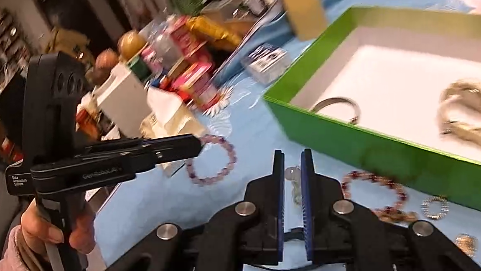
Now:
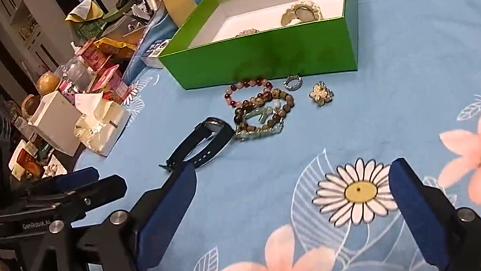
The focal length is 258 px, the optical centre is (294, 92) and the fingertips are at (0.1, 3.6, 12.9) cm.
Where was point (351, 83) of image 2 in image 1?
out of view
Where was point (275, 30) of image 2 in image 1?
[437, 154]
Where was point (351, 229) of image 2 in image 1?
out of view
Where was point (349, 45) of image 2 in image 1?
out of view
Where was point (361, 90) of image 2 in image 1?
out of view
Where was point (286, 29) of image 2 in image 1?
[452, 157]
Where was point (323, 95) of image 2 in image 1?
[469, 254]
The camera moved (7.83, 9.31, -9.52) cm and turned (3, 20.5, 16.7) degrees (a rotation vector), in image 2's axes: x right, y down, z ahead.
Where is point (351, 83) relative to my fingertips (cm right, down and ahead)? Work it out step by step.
Same point in image 1: out of view, so can't triangulate
Depth ≈ 28.2 cm
Right of the camera ≈ 6.4 cm
Down from the camera ≈ -1.0 cm
From the fingertips = (right, down, depth) - fingertips = (6.4, -1.0, 28.2) - (0.1, 3.6, 12.9) = (6.3, -4.6, 15.3) cm
Between the fingers? no
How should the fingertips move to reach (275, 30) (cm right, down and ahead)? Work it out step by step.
Same point in image 1: (437, 154)
Lens distortion: large, but it mostly cancels out here
Without the rotation = (437, 154) rotated by (-3, -20.5, -16.7) degrees = (346, 133)
Shift in y = 133 - 30 = 103 px
Pixels from centre = 133 - 92 = 41 px
Depth = (focal length · move down - pixels from centre · move ahead) / shift = (258 · 9.31 - 41 · (-9.52)) / 103 = (2401.98 - (-390.32)) / 103 = 2792.3 / 103 = 27.1 cm
Right of the camera = (x - centre x) · depth / focal length = (275 - 294) · 27.1 / 258 = -2.0 cm
Down from the camera = (y - centre y) · depth / focal length = (30 - 92) · 27.1 / 258 = -6.5 cm
From the fingertips = (right, down, depth) - fingertips = (-2.0, -6.5, 27.1) - (0.1, 3.6, 12.9) = (-2.1, -10.1, 14.2) cm
Between the fingers? no
